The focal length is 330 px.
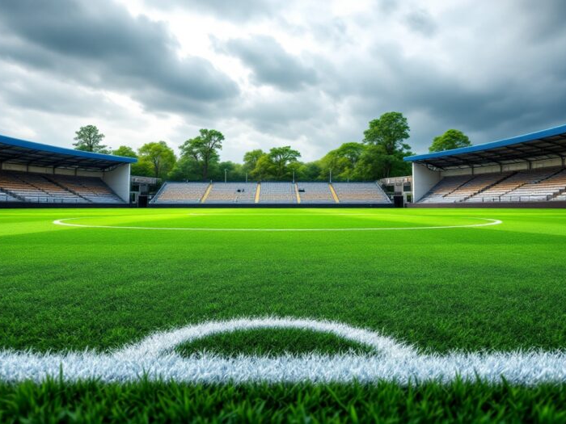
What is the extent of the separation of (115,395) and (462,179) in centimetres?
4800

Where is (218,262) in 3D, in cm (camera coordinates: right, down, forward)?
(-64, 51, 327)

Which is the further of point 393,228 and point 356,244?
point 393,228

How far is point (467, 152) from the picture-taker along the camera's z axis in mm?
34409

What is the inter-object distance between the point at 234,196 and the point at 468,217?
35.8m

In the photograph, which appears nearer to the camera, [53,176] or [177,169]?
[53,176]

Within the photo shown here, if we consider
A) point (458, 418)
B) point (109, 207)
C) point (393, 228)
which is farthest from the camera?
point (109, 207)

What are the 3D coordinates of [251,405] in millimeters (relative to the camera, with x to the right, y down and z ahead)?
(-83, 512, 874)

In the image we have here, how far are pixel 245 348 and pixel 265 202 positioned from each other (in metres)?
43.1

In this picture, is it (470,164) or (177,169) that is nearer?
(470,164)

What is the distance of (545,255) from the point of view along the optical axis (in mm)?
3716

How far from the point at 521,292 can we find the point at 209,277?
219 centimetres

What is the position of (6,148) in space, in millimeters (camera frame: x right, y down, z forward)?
(-25857, -5978, 30267)

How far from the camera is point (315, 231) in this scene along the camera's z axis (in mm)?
7026

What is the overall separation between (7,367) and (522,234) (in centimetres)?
734

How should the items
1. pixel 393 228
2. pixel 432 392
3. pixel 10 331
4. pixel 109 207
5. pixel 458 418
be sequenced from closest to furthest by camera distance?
1. pixel 458 418
2. pixel 432 392
3. pixel 10 331
4. pixel 393 228
5. pixel 109 207

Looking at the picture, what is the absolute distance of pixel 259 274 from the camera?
2753mm

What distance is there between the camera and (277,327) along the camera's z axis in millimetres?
1588

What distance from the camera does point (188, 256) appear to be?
3.64 metres

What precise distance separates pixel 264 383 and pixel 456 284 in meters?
1.96

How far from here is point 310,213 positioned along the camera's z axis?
63.4ft

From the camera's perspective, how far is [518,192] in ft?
106

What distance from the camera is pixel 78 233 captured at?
6050 mm
